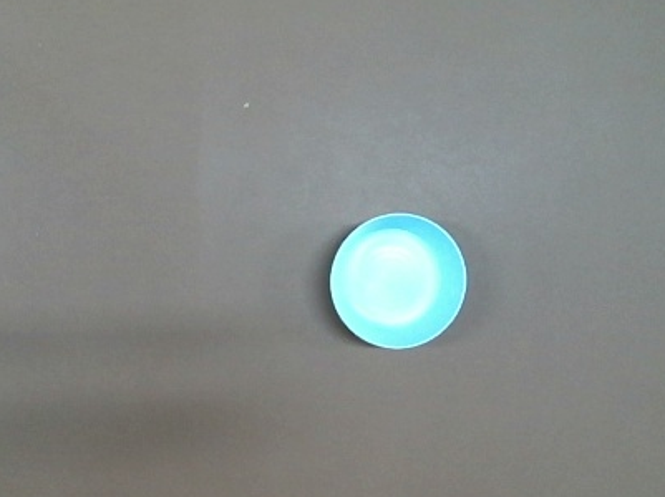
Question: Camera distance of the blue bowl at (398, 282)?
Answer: ~61.7 centimetres

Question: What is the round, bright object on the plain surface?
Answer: A light blue bowl

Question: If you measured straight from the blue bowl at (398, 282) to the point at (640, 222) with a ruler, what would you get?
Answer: ~23.3 centimetres

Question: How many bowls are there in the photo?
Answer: There is one bowl.

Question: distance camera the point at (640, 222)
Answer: ~63.5 centimetres

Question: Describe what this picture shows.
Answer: A small light blue bowl sits on a plain grey surface, seen from above, with some soft shadows at the lower left.

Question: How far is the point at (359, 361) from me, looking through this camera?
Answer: ~61.9 centimetres

